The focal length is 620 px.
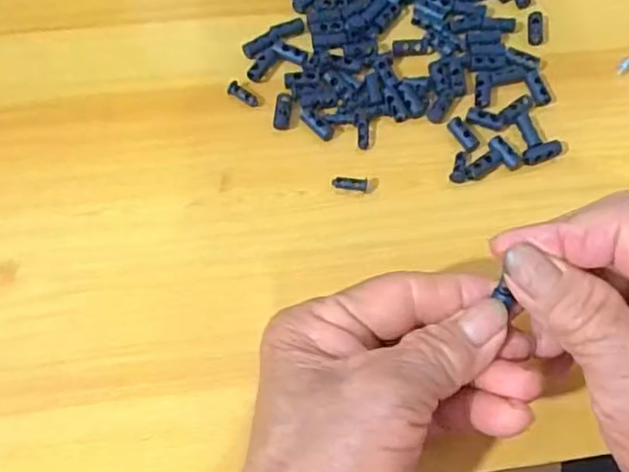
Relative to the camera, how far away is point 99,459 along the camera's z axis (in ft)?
0.792

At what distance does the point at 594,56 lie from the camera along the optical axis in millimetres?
330

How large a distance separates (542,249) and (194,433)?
0.149 m

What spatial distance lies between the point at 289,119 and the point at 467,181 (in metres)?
0.093

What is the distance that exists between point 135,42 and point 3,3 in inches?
3.18

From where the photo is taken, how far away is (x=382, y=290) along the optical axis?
214mm

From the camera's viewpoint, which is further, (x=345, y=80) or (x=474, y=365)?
(x=345, y=80)

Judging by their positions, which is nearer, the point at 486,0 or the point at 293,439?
the point at 293,439

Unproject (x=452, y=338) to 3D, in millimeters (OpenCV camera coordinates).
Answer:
(46, 34, 206)

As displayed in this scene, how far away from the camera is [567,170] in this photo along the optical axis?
302 millimetres

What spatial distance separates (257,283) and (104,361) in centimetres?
7.1

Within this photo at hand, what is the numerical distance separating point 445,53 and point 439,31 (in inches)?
0.55

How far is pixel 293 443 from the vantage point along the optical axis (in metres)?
0.182

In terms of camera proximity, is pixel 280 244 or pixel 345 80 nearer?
pixel 280 244

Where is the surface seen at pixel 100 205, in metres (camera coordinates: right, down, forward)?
(-0.100, -0.014, 0.287)

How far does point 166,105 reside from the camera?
0.310 m

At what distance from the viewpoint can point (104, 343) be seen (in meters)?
0.259

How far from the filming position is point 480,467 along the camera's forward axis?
0.245 m

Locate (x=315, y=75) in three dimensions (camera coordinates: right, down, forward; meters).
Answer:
(0.001, -0.082, 0.314)

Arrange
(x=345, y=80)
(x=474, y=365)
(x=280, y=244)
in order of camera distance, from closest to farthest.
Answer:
1. (x=474, y=365)
2. (x=280, y=244)
3. (x=345, y=80)

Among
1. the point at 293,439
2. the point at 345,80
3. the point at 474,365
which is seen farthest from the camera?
the point at 345,80

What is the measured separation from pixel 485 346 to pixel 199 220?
0.142 metres

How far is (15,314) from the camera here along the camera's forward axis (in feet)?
0.873
